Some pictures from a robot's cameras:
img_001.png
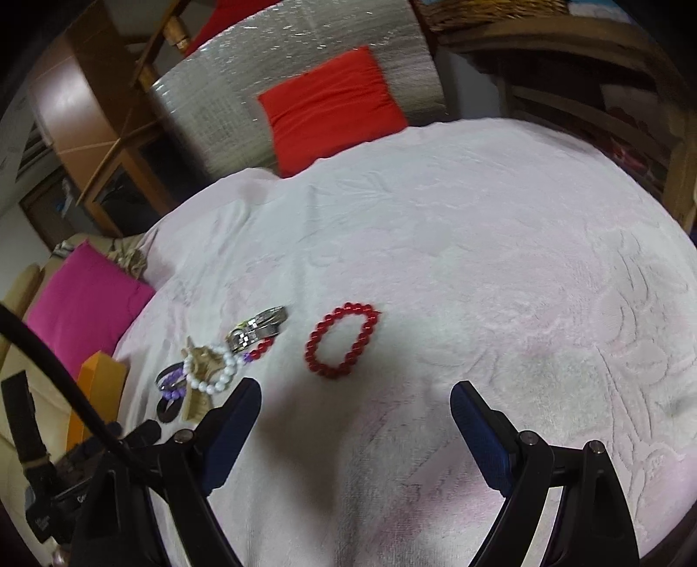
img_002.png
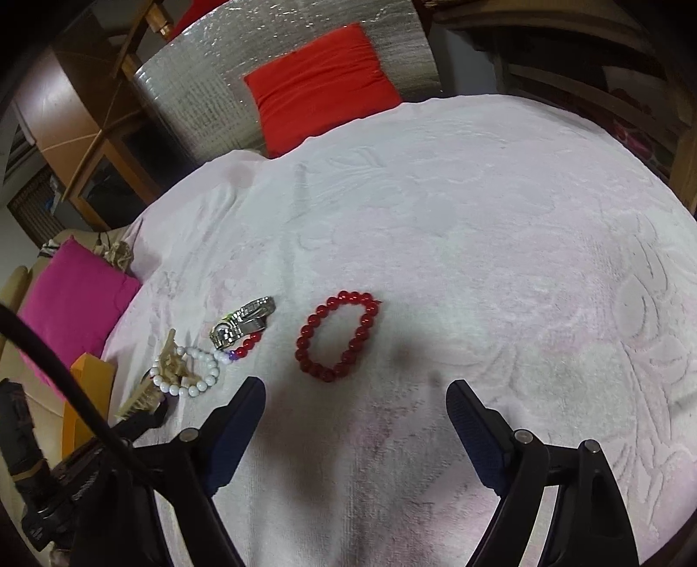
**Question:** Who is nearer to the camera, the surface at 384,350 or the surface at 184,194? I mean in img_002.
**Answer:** surface at 384,350

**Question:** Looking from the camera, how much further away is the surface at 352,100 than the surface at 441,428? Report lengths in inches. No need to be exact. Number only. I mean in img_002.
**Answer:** 17

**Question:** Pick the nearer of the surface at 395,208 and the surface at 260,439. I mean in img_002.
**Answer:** surface at 260,439

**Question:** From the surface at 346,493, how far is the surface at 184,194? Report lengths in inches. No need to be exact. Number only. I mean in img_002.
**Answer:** 27

